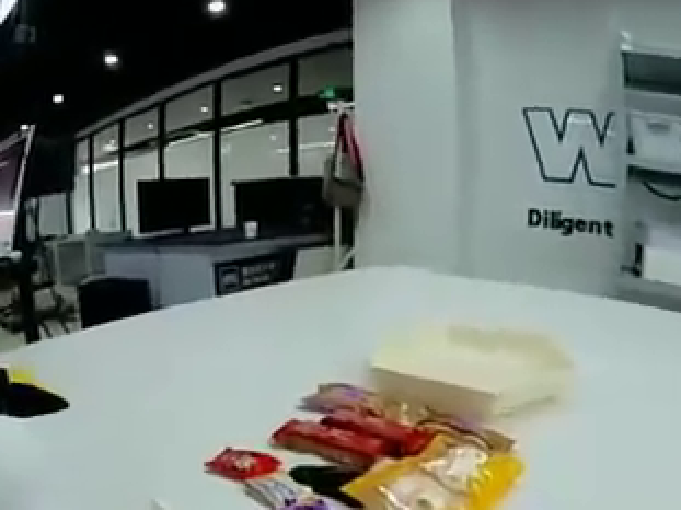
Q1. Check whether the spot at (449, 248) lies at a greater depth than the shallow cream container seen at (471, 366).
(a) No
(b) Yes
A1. b

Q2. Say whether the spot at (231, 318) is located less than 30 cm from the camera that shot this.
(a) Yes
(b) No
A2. b

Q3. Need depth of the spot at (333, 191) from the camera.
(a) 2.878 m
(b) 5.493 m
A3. a

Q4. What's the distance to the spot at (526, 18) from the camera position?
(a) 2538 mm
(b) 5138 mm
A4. a

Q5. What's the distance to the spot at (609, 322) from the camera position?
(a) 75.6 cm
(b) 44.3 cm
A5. a

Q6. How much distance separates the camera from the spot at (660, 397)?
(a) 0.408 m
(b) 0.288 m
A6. a

